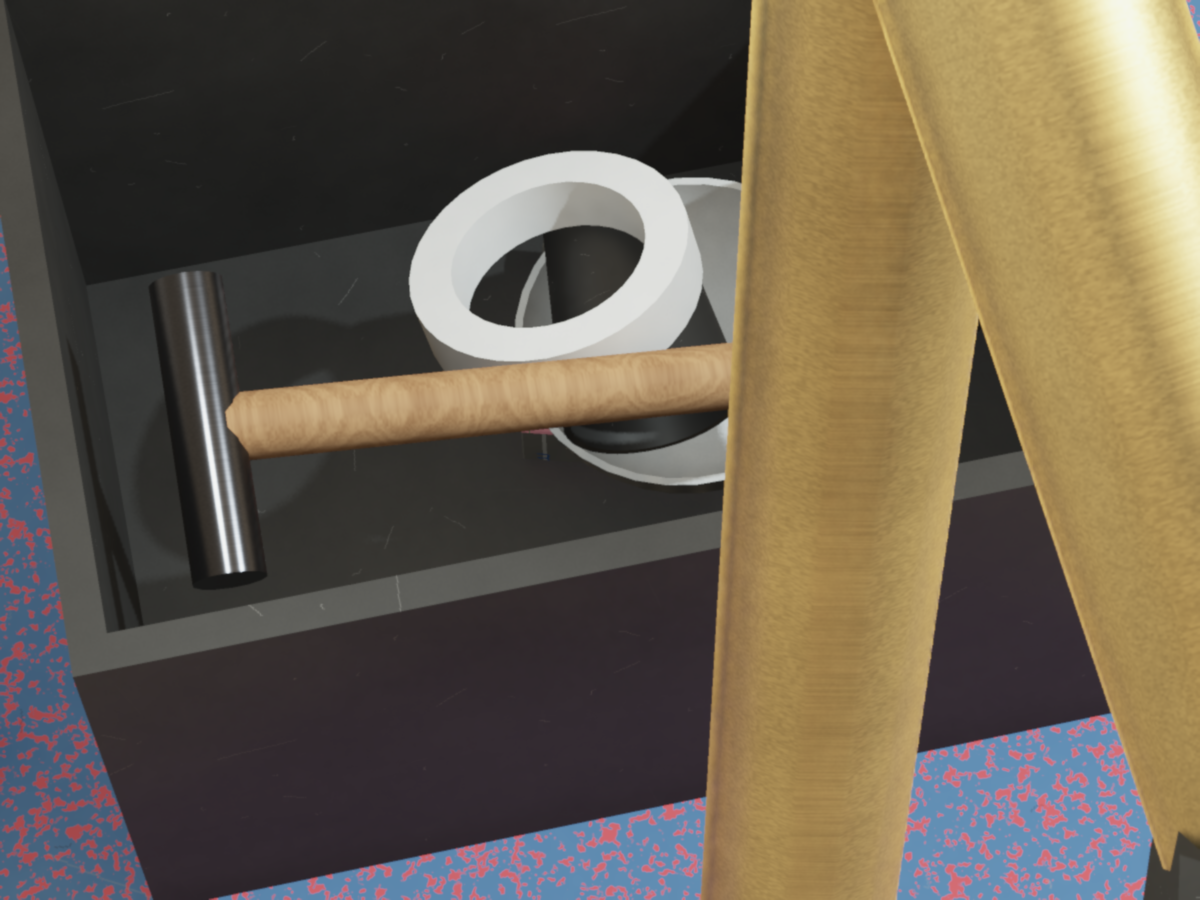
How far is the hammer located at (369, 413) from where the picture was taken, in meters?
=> 1.22 m.
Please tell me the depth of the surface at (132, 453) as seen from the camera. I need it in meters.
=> 1.44 m.
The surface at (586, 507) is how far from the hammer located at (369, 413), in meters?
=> 0.21 m.
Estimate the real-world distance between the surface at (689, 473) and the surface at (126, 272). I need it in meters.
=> 0.27 m.
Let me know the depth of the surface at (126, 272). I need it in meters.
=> 1.47 m.
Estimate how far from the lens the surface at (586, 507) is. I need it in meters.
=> 1.42 m.
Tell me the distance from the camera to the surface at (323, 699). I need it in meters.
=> 1.21 m.
